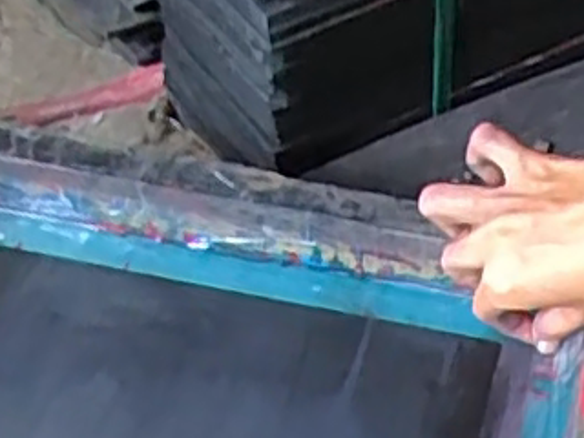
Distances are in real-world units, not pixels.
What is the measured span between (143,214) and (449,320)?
162mm

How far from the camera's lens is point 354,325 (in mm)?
494

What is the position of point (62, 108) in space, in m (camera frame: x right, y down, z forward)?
(-0.150, -0.073, 0.711)

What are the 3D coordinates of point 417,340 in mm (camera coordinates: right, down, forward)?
(60, 58, 488)

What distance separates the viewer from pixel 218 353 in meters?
0.492

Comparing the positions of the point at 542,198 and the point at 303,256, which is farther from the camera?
the point at 303,256

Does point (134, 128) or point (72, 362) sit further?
point (134, 128)

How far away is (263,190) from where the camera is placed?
50.7 cm

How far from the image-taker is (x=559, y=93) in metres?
0.595

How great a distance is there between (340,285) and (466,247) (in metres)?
0.084

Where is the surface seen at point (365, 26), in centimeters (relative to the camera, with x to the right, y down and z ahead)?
(4.0, -10.2, 54.9)

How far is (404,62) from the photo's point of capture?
57.4 centimetres

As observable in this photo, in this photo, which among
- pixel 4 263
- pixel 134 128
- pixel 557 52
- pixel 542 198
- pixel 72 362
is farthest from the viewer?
pixel 134 128

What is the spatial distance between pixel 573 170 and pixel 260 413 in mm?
177

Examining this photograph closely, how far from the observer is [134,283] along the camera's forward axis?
52.2 cm

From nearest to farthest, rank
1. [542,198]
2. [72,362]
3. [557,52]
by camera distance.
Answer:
[542,198], [72,362], [557,52]

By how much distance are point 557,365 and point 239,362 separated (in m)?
0.149

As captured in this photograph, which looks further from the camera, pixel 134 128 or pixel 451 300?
pixel 134 128

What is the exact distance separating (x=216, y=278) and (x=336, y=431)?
0.108m

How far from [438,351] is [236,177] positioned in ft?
0.426

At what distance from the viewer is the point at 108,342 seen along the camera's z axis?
1.627 ft

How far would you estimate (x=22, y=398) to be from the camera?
1.563 ft

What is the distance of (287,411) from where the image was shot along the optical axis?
18.46 inches
